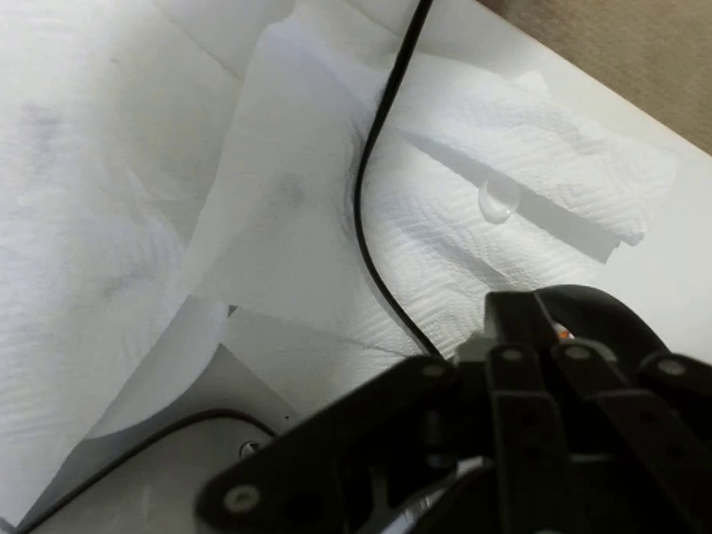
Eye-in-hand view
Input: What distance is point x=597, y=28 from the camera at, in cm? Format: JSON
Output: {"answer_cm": 126}
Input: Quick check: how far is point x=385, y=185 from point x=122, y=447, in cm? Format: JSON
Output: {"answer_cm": 22}
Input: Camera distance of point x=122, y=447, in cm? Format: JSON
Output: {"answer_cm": 34}
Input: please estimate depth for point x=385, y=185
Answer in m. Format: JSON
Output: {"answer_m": 0.37}
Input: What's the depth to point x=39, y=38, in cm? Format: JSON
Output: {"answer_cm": 30}
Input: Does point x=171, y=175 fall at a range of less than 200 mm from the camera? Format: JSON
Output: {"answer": false}
